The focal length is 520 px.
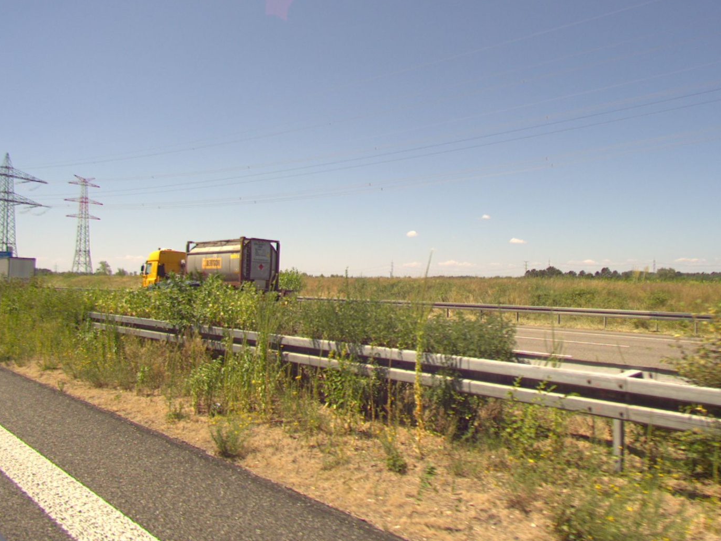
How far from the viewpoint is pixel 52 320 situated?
36.6 feet

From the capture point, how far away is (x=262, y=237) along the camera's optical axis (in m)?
27.4

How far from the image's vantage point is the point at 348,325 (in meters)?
6.28

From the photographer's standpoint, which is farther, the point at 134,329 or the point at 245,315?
the point at 134,329

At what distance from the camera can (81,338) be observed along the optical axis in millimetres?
10407

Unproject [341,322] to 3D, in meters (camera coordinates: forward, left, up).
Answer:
(5.83, 0.21, -0.56)

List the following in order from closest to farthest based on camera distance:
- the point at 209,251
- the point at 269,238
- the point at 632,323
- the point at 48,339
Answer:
1. the point at 48,339
2. the point at 632,323
3. the point at 269,238
4. the point at 209,251

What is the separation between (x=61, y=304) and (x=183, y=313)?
19.0 feet

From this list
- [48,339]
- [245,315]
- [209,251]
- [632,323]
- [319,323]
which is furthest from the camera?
[209,251]

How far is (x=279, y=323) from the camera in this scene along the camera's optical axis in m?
7.20

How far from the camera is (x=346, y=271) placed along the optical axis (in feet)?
18.6

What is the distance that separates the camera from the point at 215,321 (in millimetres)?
7499

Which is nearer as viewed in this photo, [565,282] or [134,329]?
[134,329]

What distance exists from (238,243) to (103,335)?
1964 cm

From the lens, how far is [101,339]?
10399mm

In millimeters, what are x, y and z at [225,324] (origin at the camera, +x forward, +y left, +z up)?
(7668, 1943, -750)

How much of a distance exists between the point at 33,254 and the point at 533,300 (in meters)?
56.0

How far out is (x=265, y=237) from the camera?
2743 cm

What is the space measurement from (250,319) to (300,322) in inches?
48.0

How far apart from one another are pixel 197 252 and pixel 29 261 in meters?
35.0

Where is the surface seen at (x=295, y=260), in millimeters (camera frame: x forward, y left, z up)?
(29025, 3560, 553)

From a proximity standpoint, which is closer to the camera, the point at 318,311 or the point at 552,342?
the point at 552,342

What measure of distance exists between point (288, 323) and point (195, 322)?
1.35 m
